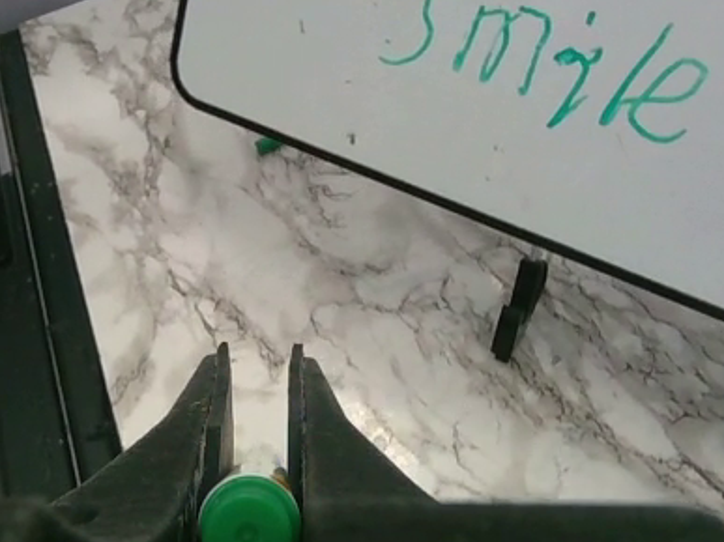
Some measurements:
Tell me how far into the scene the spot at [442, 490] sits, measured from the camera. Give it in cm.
42.1 centimeters.
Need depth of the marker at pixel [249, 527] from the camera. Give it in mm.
Roughly 74 millimeters.
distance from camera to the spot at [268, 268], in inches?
About 21.2 inches.
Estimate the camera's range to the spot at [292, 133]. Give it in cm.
39.8 centimeters, roughly.
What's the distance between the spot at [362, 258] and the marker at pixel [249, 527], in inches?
It comes to 18.3 inches.
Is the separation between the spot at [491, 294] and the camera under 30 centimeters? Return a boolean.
false
